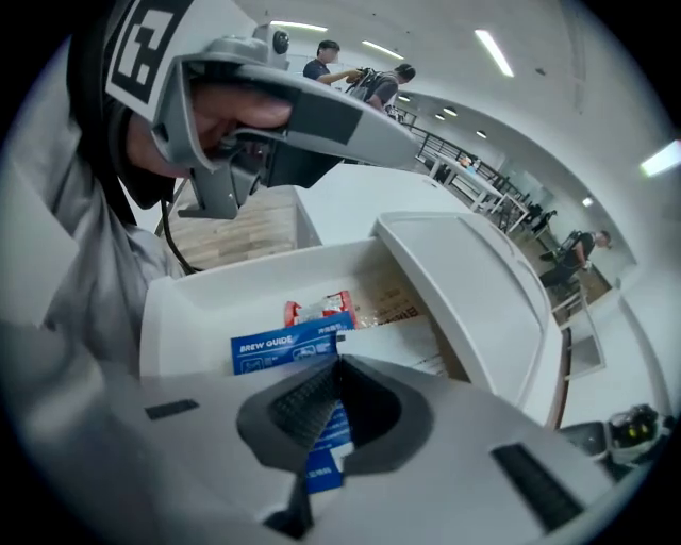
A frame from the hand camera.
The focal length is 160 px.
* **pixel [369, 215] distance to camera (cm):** 30.1
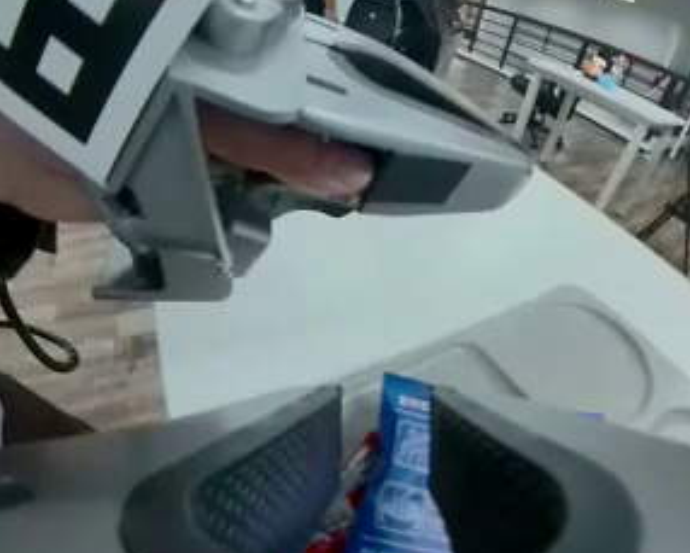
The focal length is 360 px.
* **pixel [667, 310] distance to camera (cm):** 35.4
